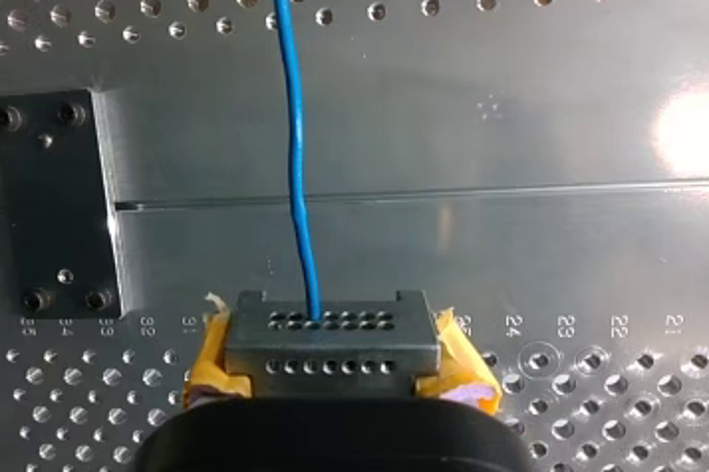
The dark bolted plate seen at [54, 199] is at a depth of 26.2 centimeters.
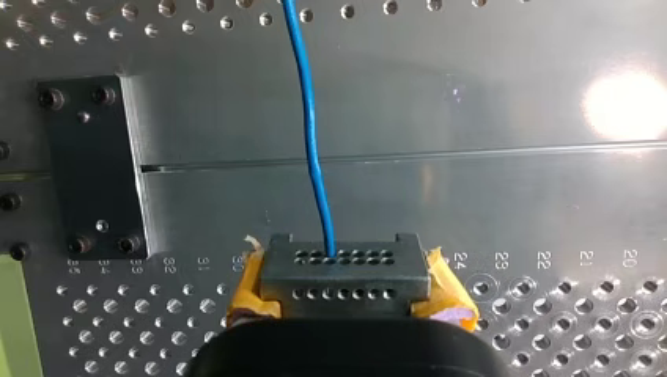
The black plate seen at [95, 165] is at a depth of 25.7 centimeters.
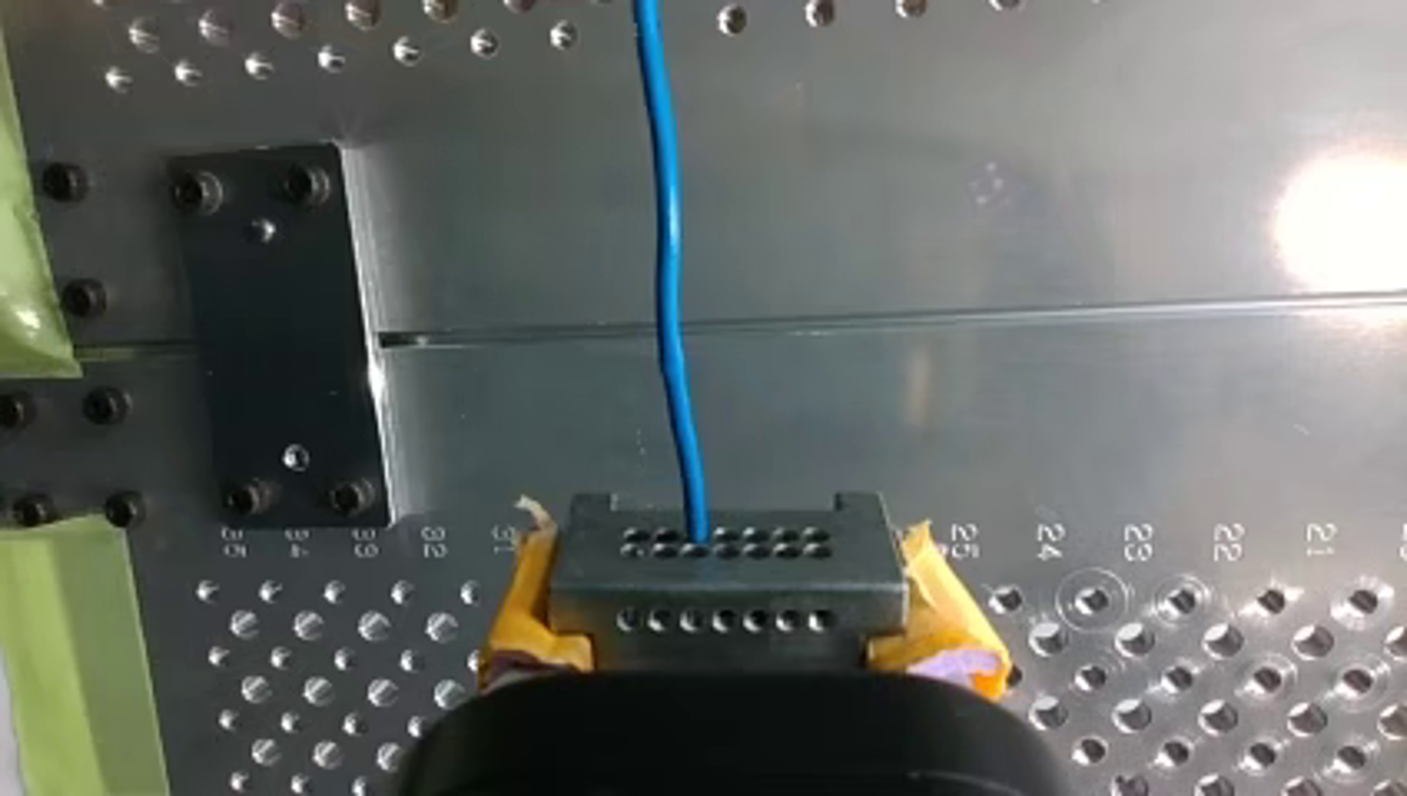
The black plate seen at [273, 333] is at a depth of 26.2 centimeters.
